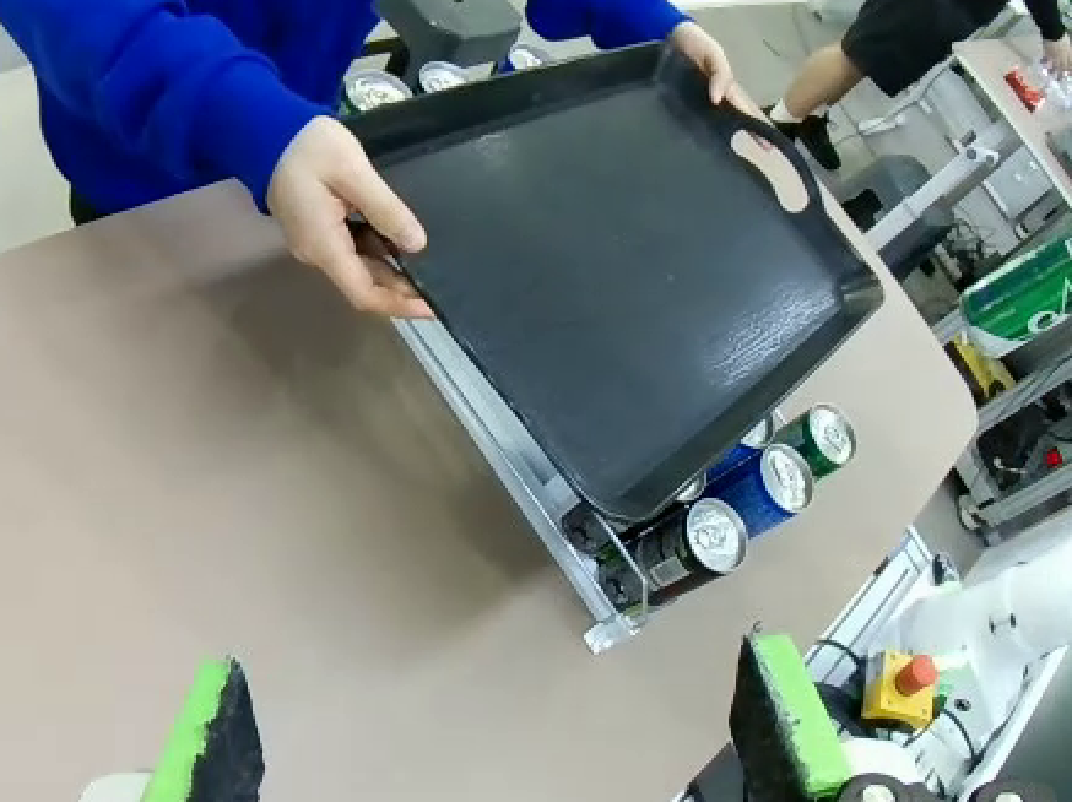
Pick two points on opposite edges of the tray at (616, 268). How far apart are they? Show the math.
True size ≈ 29.0 cm
Opposite edges: (495, 80), (759, 415)
Size in pixels = √((759 − 495)² + (415 − 80)²) = 427 px
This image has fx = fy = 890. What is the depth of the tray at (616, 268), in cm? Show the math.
Depth = focal length × true size / size in pixels = 890 × 29.0 / 427 = 60.4 cm
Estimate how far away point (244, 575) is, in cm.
56.1
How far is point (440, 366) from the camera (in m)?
0.68
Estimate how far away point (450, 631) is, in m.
0.60
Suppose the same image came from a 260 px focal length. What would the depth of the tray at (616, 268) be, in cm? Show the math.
Depth = focal length × true size / size in pixels = 260 × 29.0 / 427 = 17.7 cm
